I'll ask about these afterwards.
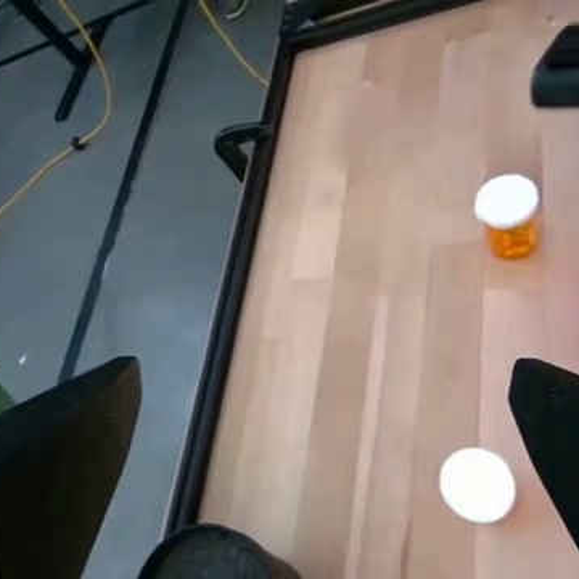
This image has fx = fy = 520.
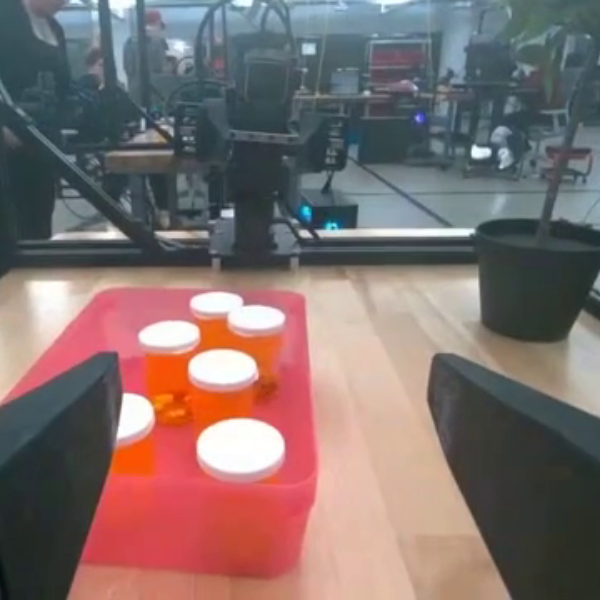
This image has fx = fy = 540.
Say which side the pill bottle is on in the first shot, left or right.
Right.
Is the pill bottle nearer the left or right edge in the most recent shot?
Left.
